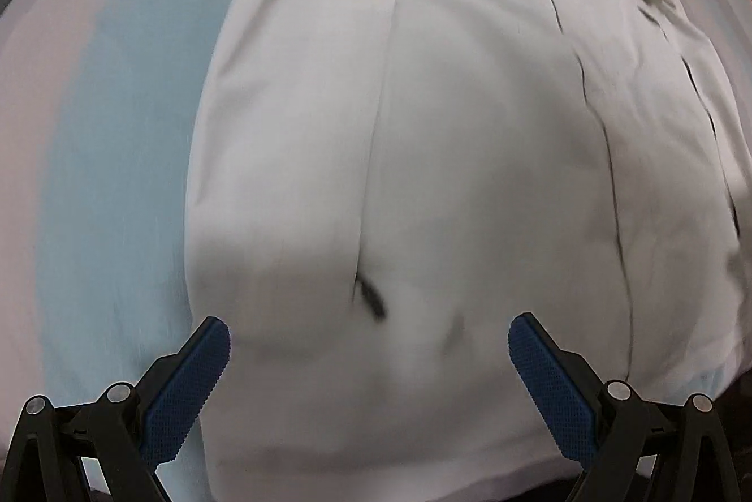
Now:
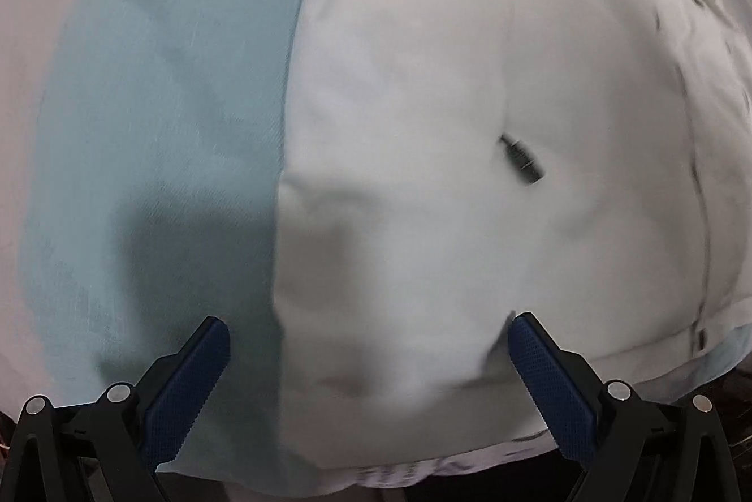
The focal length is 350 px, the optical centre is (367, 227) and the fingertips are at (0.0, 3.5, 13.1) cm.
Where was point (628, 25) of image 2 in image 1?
[533, 92]
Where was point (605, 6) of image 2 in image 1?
[506, 73]
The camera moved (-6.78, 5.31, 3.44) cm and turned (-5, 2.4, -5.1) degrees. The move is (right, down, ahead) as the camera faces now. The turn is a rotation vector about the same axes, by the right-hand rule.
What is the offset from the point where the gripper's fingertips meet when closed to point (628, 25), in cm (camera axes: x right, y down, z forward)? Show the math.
In image 1: (533, 92)
Lens distortion: too large to triangulate
Depth: about 15.0 cm
Right of the camera: about 17.1 cm
Down from the camera: about -13.2 cm
Offset = (right, down, depth) - fingertips = (17.1, -13.2, 15.0) - (0.0, 3.5, 13.1) = (17.1, -16.7, 1.9) cm
Between the fingers? no
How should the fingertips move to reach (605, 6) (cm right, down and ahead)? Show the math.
In image 1: (506, 73)
Lens distortion: too large to triangulate
Depth: about 14.9 cm
Right of the camera: about 15.2 cm
Down from the camera: about -14.1 cm
Offset = (right, down, depth) - fingertips = (15.2, -14.1, 14.9) - (0.0, 3.5, 13.1) = (15.2, -17.6, 1.8) cm
Between the fingers? no
